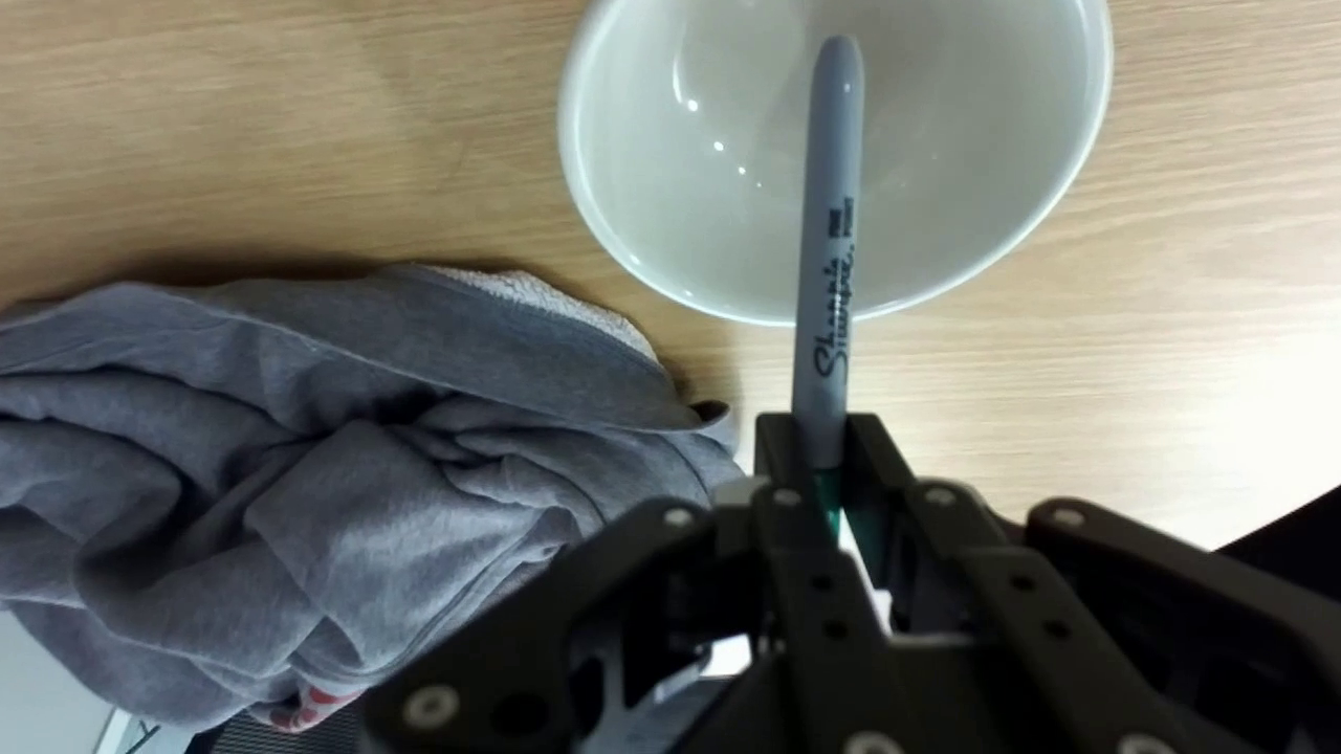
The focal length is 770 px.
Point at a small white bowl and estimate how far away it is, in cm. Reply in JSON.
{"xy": [989, 69], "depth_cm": 21.4}
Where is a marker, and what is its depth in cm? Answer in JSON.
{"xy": [840, 76], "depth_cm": 14.7}
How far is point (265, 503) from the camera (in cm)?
33.5
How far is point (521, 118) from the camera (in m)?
0.25
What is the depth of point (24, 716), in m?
1.53
